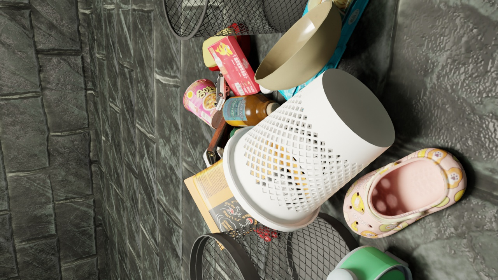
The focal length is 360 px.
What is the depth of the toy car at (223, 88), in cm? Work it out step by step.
Edge pixels: (220, 72), (219, 110)
Actual size ~ 9.0 cm
Size in the image = sqrt((220 - 219)**2 + (110 - 72)**2) = 38 px
Depth = focal length * actual size / size in the image = 360 * 9.0 / 38 = 85.3 cm
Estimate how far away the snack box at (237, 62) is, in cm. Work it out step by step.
Edge pixels: (220, 39), (252, 94)
Actual size ~ 13.8 cm
Size in the image = sqrt((252 - 220)**2 + (94 - 39)**2) = 64 px
Depth = focal length * actual size / size in the image = 360 * 13.8 / 64 = 77.6 cm
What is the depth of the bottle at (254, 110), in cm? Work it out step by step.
Edge pixels: (222, 112), (279, 105)
Actual size ~ 12.0 cm
Size in the image = sqrt((279 - 222)**2 + (112 - 105)**2) = 57 px
Depth = focal length * actual size / size in the image = 360 * 12.0 / 57 = 75.8 cm
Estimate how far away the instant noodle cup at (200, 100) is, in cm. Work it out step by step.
Edge pixels: (184, 92), (221, 119)
Actual size ~ 11.5 cm
Size in the image = sqrt((221 - 184)**2 + (119 - 92)**2) = 46 px
Depth = focal length * actual size / size in the image = 360 * 11.5 / 46 = 90.0 cm
